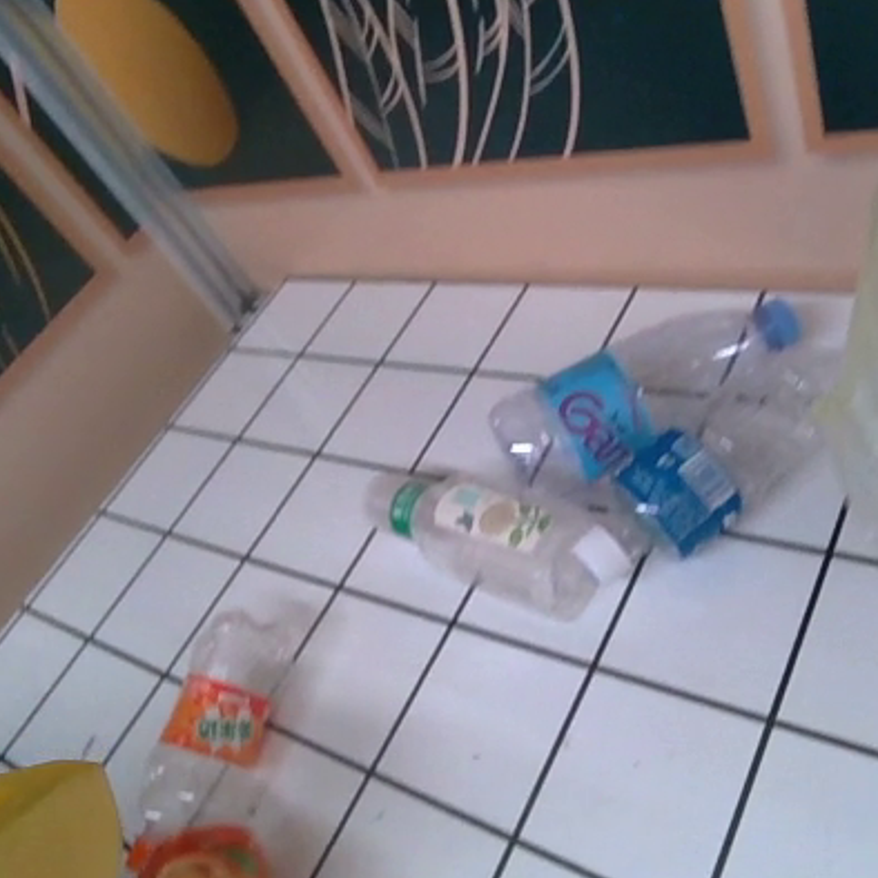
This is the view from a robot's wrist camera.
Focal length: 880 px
how much further does the gripper need to advance to be level with the white cap seen at <596, 549>
Report lengths in inches.
Answer:
13.6 inches
Distance the end effector must still advance to come level with the bottle seen at <542, 553> in inches?
Answer:
13.5 inches
Is the white cap seen at <596, 549> left or right of the gripper, and by how much in inches?
Answer:
2.1 inches to the right
Is the bottle seen at <542, 553> on the gripper's right or left side?
Answer:
right
